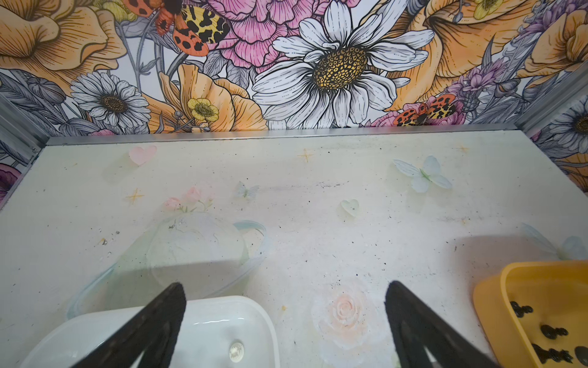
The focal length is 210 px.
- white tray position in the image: 223,318
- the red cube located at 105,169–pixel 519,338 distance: No red cube visible.
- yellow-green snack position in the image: Not in view.
